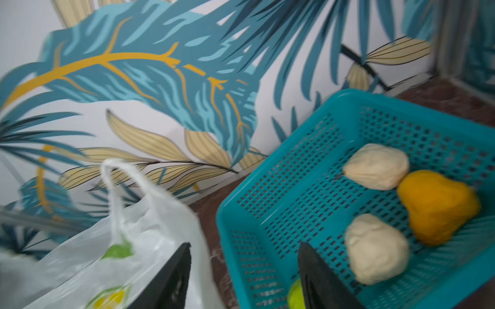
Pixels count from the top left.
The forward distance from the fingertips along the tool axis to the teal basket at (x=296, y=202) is 0.233 m.
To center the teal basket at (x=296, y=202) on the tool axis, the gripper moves 0.114 m to the right and 0.173 m down.
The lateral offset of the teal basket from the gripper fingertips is 0.114 m to the right.
